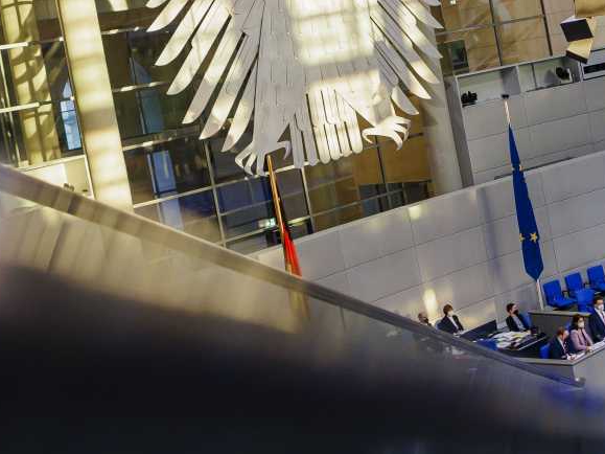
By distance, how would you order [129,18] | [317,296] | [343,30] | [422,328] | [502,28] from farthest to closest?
[502,28], [129,18], [343,30], [422,328], [317,296]

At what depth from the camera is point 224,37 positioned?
12.5 meters

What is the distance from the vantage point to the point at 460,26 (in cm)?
2026

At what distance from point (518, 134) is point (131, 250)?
59.5ft

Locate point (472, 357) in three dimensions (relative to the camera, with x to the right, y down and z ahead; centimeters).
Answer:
(42, 32, 305)

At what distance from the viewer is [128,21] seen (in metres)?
16.4

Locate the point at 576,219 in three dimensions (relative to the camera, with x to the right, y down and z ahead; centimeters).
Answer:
(428, -10, 1878)

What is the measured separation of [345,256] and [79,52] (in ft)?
13.8

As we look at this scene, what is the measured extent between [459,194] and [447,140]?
108 cm

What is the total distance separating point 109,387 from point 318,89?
11976 mm

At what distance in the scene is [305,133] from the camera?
44.5 ft

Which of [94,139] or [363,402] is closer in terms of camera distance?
[363,402]

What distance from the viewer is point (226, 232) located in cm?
1684

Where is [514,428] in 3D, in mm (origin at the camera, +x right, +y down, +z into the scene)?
(576, 547, 3316)

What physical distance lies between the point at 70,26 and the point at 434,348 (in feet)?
40.7

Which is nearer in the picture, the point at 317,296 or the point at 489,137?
the point at 317,296

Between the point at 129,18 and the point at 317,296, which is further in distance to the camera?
the point at 129,18

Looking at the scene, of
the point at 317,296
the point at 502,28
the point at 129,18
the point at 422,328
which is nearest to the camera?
the point at 317,296

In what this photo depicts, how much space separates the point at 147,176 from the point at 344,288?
3.06 meters

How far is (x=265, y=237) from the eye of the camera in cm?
1685

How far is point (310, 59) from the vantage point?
43.7ft

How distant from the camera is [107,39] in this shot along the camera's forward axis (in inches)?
638

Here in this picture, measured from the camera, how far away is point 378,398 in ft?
7.83
